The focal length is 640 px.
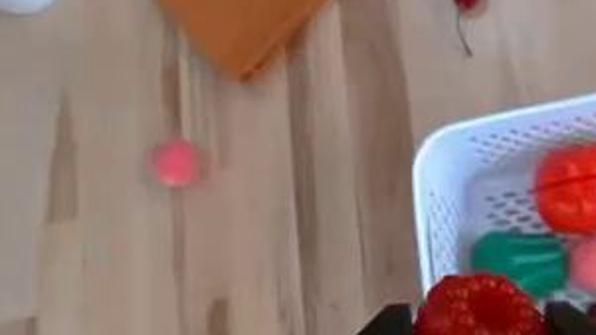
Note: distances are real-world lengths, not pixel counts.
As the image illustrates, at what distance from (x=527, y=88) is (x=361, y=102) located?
11.3 centimetres

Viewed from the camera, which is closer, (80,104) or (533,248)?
(533,248)

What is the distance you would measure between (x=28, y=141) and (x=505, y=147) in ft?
1.290

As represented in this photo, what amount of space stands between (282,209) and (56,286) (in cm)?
19.4

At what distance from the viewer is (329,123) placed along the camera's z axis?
45.2 centimetres

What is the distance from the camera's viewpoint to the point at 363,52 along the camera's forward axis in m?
0.452

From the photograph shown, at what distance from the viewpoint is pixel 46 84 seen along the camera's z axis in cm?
57.2

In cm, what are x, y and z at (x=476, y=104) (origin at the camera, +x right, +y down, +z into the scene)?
(11.5, -4.1, 40.8)

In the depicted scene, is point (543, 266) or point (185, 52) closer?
point (543, 266)

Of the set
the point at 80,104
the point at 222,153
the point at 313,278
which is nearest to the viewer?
the point at 313,278

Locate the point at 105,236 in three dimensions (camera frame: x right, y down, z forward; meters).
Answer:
(-0.140, 0.053, 0.514)

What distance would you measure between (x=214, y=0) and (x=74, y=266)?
0.739 feet

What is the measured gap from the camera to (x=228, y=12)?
0.497 metres

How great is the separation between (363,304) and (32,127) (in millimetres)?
317

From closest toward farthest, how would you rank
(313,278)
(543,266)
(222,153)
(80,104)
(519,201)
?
(543,266), (519,201), (313,278), (222,153), (80,104)

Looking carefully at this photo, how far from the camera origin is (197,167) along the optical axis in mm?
484

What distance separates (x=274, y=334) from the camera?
17.18 inches

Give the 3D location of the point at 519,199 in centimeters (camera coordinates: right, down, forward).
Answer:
(13.6, 1.9, 38.0)

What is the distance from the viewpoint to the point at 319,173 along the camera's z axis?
0.447 meters

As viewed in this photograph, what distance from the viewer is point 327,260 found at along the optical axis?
43.1cm

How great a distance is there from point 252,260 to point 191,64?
0.160 m

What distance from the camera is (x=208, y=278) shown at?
1.534ft

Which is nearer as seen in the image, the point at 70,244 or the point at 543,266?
the point at 543,266
